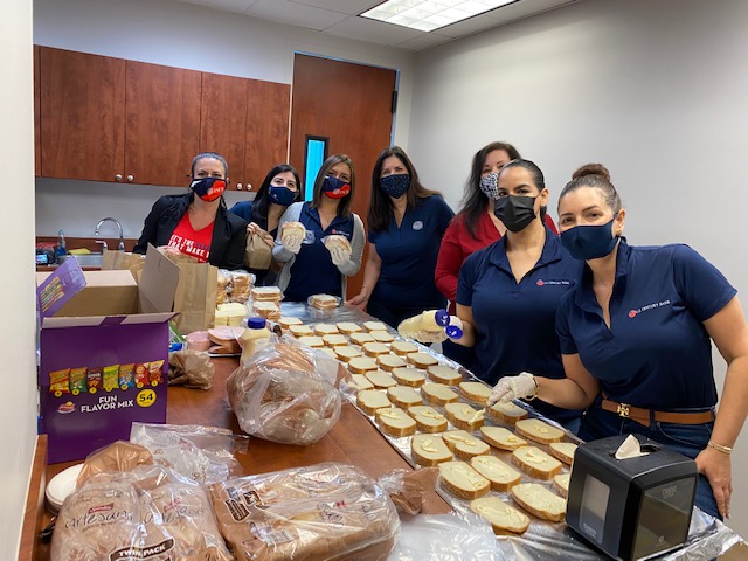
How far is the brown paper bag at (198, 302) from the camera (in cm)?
192.2
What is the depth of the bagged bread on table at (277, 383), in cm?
126.4
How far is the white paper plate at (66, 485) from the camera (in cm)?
93.1
